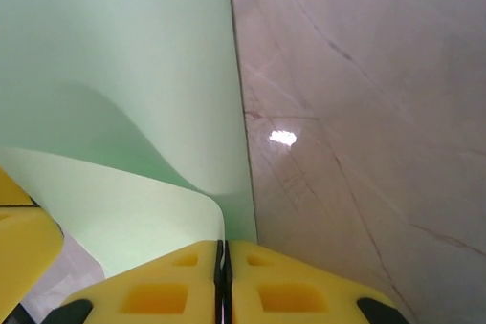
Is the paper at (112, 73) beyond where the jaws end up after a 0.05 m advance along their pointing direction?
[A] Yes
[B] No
[B] No
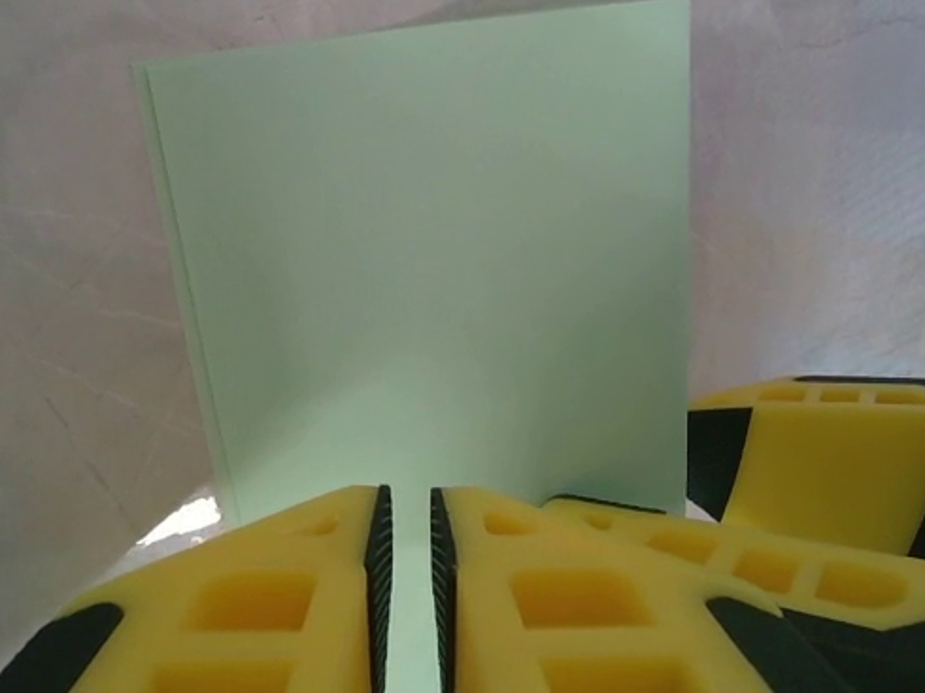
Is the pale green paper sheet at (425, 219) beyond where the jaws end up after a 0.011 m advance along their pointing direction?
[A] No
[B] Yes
[B] Yes
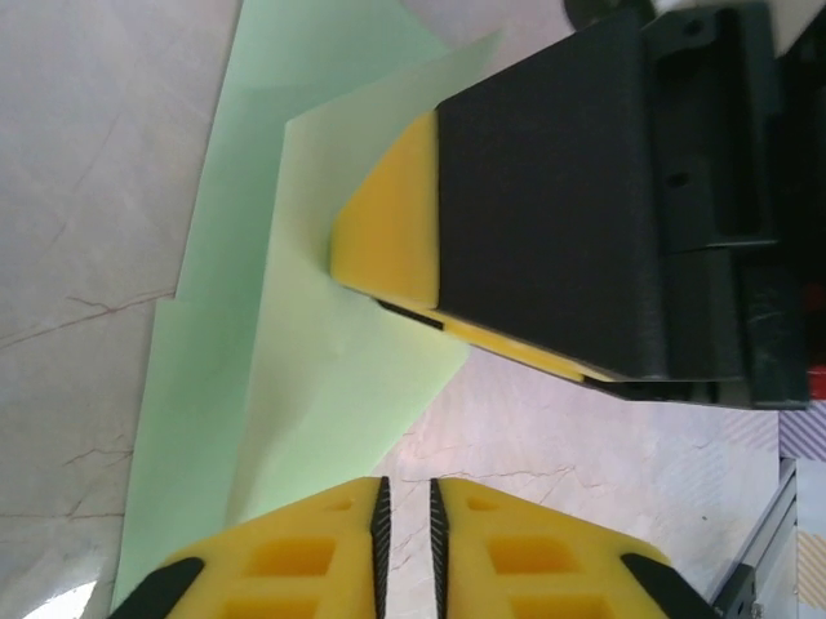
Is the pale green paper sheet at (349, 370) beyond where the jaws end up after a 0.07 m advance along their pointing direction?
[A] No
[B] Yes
[A] No
